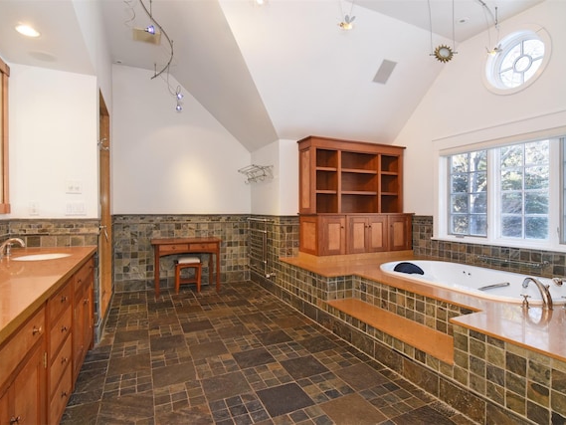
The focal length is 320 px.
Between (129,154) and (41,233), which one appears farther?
(129,154)

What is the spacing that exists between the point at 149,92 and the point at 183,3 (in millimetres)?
1987

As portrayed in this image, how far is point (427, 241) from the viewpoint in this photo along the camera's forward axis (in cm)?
458

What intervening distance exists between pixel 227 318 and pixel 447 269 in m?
2.71

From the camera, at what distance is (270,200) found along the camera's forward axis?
15.8 ft

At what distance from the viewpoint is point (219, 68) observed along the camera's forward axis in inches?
155

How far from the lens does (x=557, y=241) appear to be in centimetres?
317

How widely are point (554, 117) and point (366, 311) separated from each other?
2.65m

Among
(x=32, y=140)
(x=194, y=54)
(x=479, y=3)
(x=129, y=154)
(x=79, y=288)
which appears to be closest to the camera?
(x=79, y=288)

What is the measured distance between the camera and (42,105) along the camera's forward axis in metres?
2.66

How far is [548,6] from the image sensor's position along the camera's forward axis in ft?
10.2

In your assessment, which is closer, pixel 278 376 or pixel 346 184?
pixel 278 376

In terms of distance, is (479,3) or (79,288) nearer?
(79,288)

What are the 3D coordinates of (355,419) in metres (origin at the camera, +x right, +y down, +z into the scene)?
(0.43, 1.23, 1.87)

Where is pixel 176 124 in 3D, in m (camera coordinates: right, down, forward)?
(-1.69, -1.39, 5.07)

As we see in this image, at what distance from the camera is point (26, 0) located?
185cm

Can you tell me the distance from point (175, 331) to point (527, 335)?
292 cm

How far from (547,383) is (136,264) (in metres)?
4.79

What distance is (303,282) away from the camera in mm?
3842

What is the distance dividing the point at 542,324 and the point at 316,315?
2041 millimetres

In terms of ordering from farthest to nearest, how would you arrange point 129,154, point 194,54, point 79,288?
point 129,154
point 194,54
point 79,288

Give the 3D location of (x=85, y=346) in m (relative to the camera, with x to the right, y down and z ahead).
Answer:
(-1.51, 1.03, 2.45)

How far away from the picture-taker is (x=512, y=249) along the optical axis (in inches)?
138
